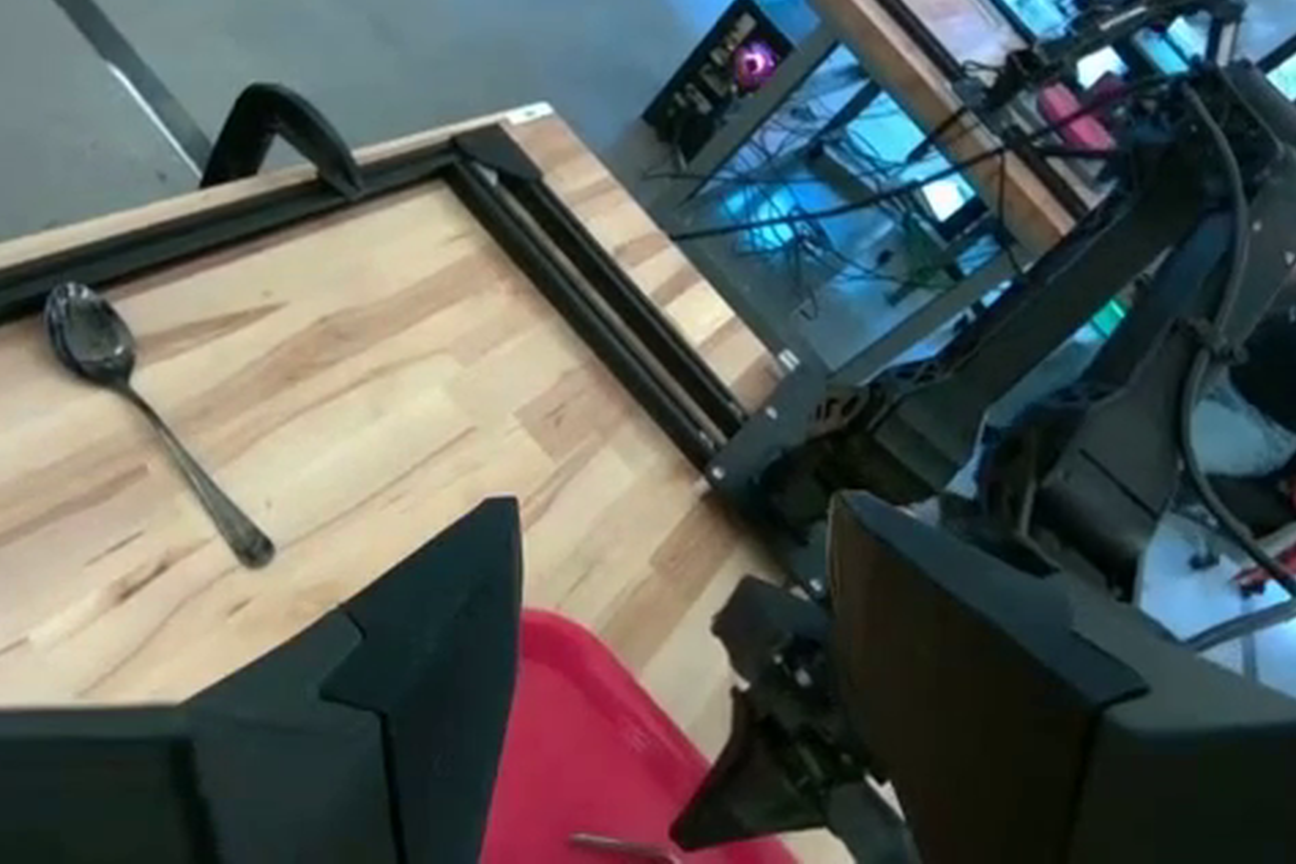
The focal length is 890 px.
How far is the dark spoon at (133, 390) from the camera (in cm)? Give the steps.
Real size: about 16.9 cm
Edge pixels: (53, 294), (271, 557)
Apparent size = sqrt((271 - 53)^2 + (557 - 294)^2) = 342 px
Distance from the camera = focal length * real size / apparent size = 890 * 16.9 / 342 = 44.0 cm
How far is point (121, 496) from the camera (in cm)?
42.2
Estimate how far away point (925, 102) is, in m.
1.674
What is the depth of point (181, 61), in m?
1.805
